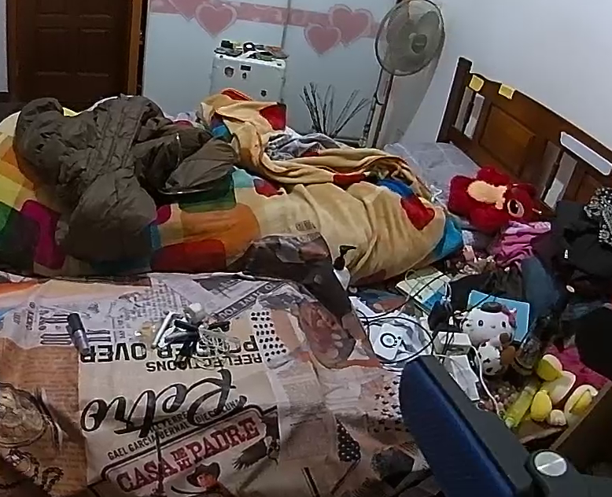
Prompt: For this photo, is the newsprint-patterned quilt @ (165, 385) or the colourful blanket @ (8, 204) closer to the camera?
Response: The newsprint-patterned quilt

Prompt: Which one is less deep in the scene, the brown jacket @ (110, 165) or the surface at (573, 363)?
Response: The brown jacket @ (110, 165)

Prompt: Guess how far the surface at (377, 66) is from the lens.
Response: 2.80 metres

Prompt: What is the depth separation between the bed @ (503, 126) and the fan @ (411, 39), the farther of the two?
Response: 0.36 metres

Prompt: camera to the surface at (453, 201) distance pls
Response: 1.64 metres

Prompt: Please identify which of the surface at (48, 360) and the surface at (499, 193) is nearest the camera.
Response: The surface at (48, 360)

